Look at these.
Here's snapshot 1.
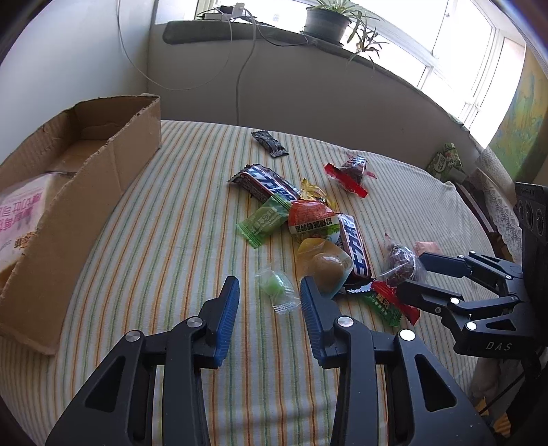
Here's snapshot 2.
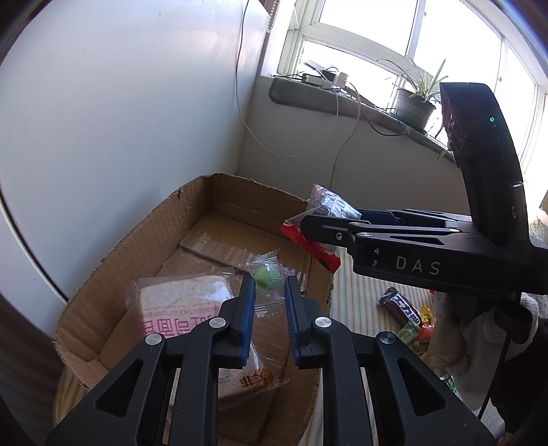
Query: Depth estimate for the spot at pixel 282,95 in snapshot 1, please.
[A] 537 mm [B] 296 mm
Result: A
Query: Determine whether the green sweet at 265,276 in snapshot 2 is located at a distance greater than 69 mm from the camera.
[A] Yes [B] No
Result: A
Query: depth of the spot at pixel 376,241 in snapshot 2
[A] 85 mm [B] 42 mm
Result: A
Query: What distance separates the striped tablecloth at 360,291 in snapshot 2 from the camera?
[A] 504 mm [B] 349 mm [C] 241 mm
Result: C
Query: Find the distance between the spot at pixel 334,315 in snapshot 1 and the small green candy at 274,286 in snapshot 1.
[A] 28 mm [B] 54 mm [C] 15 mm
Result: B
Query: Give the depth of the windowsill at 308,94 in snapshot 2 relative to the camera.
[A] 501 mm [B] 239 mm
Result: A
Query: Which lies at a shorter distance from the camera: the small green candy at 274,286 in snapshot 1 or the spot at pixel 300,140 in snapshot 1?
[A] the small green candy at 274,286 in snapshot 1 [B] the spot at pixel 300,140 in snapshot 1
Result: A
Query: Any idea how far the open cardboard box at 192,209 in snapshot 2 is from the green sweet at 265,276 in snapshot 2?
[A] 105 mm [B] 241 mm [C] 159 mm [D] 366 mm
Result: C
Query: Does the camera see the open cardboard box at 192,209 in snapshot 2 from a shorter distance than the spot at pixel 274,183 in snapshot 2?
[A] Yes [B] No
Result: A
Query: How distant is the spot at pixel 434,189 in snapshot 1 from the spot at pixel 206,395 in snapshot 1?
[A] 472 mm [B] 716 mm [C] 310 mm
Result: A
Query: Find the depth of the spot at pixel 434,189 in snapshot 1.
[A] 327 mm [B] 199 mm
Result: A
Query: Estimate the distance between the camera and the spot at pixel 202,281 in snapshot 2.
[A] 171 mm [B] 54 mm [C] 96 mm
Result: A
